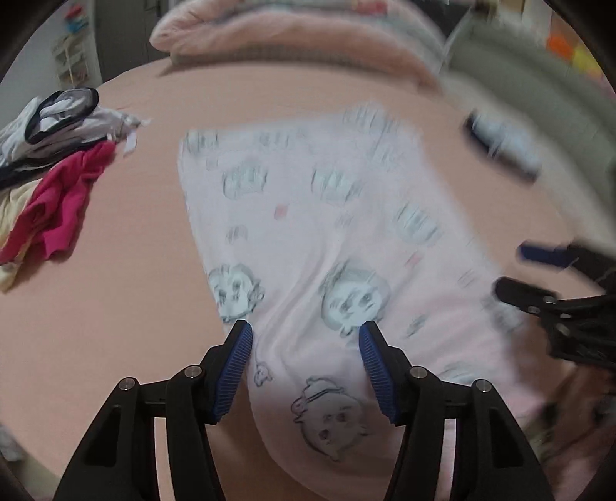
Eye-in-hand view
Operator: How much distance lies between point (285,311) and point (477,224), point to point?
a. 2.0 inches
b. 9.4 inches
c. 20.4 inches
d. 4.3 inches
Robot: b
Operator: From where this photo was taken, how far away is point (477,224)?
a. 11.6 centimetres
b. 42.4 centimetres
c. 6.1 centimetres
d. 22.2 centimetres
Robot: d
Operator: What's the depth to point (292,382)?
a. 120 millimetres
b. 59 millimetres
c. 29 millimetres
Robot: a
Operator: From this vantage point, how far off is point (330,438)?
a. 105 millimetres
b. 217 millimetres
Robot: a
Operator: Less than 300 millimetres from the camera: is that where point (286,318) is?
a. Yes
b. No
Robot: a
